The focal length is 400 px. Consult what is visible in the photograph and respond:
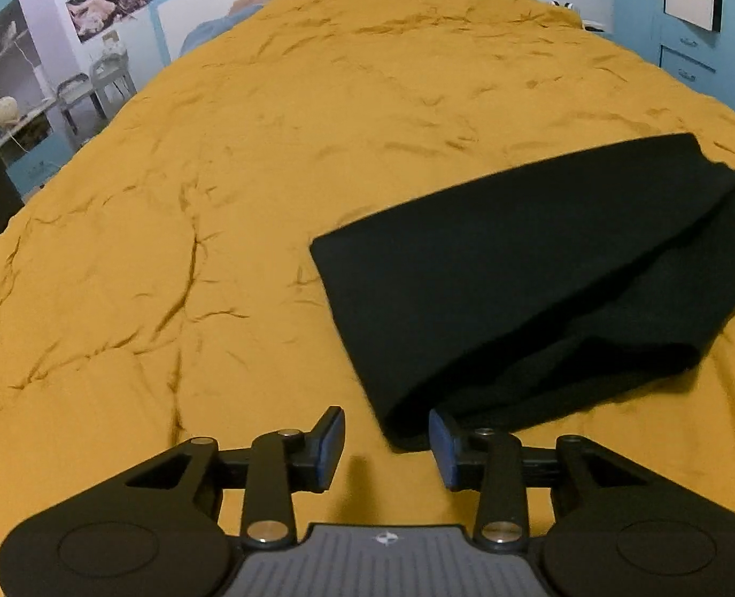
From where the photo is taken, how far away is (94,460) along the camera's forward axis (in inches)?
7.98

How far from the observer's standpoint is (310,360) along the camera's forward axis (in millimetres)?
250

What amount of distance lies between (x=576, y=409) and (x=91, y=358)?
37.5 centimetres

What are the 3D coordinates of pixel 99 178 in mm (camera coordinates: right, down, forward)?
(-480, -221, 579)

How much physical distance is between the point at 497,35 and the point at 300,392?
1050 mm

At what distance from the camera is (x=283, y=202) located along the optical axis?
41.1 cm

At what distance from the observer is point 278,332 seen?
0.906 ft

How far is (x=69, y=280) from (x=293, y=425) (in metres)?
0.393

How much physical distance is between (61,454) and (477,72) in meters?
0.786

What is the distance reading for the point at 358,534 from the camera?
2.38 inches

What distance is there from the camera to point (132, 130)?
72.1cm

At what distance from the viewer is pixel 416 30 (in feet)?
3.189

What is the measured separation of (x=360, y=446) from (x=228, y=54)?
1225 mm

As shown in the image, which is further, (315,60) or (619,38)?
(619,38)

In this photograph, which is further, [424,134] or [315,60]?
[315,60]

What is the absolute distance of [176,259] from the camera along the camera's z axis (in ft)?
1.252

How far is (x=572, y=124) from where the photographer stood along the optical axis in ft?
1.437

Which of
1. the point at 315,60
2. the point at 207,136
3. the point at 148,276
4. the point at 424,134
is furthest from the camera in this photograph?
the point at 315,60

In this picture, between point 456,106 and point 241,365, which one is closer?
point 241,365

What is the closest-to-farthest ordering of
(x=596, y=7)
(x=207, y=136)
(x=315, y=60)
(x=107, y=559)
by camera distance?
(x=107, y=559), (x=207, y=136), (x=315, y=60), (x=596, y=7)

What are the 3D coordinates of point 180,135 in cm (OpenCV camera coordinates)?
(-36.1, -31.8, 67.0)

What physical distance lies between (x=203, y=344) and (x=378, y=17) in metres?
1.232

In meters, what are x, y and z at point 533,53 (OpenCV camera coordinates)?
(0.353, -0.540, 0.699)
